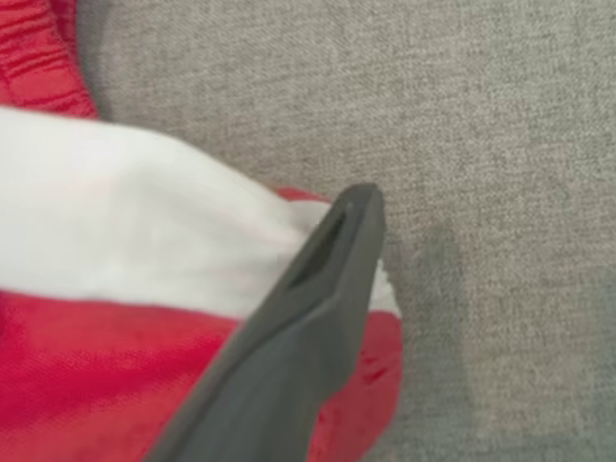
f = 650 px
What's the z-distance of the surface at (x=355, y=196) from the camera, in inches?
Approx. 3.9 inches.
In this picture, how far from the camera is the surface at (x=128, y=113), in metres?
Approx. 0.165 metres.
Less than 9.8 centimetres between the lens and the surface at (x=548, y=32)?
No.
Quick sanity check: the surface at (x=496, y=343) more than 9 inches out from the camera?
No.
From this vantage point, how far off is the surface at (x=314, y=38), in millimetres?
Approx. 151 millimetres.
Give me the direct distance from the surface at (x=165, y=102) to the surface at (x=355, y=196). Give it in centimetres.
Approx. 7.8 centimetres.
